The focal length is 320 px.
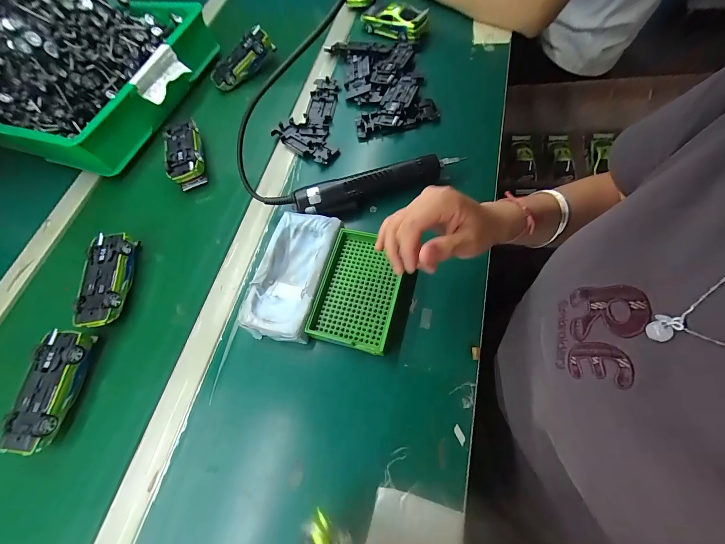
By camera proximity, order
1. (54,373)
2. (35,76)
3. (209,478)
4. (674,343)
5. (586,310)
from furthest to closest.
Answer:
(35,76), (54,373), (209,478), (586,310), (674,343)

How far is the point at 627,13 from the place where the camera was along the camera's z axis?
0.619 m

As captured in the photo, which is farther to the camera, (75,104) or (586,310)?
(75,104)

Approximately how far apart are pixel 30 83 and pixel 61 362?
0.459 meters

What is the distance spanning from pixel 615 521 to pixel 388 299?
243mm

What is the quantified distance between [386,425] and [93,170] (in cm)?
61.6

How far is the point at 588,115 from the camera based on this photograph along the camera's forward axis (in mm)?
729

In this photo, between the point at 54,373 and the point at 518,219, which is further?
the point at 54,373

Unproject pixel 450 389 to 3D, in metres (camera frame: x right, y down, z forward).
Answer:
(0.091, 0.122, 0.330)

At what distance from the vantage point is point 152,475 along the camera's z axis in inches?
13.15

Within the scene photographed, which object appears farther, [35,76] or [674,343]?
[35,76]

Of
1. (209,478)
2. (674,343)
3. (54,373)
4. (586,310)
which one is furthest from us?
(54,373)

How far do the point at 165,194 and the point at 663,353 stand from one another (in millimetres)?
612

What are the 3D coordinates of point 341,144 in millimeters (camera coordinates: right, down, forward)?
(-33, -200, 498)

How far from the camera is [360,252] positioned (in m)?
0.397

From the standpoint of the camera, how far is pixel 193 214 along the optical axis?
1.687ft

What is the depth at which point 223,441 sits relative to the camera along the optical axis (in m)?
0.337

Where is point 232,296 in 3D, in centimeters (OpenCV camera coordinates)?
(-16.8, 3.1, 40.9)

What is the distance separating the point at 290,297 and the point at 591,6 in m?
0.807

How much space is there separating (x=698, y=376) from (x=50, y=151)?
799 mm

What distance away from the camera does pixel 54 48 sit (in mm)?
486

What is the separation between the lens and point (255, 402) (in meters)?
0.351

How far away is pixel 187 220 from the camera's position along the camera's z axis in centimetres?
51.3
